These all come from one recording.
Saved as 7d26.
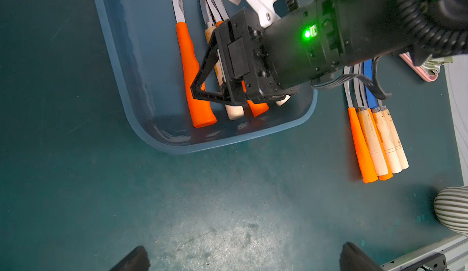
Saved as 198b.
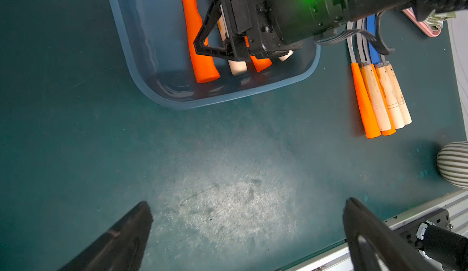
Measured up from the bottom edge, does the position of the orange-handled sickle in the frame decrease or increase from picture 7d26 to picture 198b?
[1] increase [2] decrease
1

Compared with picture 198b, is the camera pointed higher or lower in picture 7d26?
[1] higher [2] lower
1

